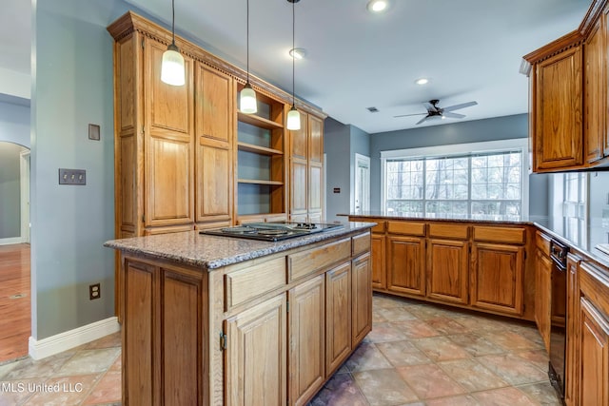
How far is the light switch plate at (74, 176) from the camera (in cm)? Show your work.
Edges: (58, 176), (86, 177)
Physical size ~ 20.7 cm
Size in pixels = sqrt((86 - 58)**2 + (177 - 176)**2) = 28 px
Focal length ~ 290 px
Distance = focal length * physical size / size in pixels = 290 * 20.7 / 28 = 214.4 cm
